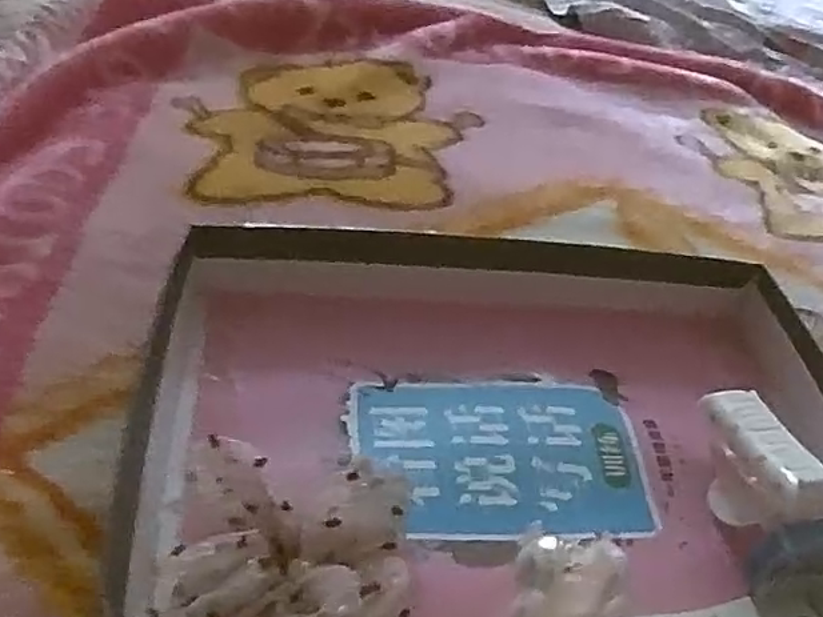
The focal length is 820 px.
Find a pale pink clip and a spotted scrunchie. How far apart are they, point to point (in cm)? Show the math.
Pale pink clip: pixel (572, 595), depth: about 25.8 cm
Spotted scrunchie: pixel (279, 561), depth: about 25.9 cm
Offset in the image plane: about 9.6 cm
Depth offset = 25.9 - 25.8 = 0.1 cm
Total distance = sqrt(offset in the image plane^2 + depth offset^2) = sqrt(9.6^2 + 0.1^2) = 9.6 cm
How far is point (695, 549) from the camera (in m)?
0.328
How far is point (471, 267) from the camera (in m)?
0.402
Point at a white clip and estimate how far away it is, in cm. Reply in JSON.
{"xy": [766, 448], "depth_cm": 32.2}
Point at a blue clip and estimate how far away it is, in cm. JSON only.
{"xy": [812, 575], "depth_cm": 30.6}
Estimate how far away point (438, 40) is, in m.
0.633
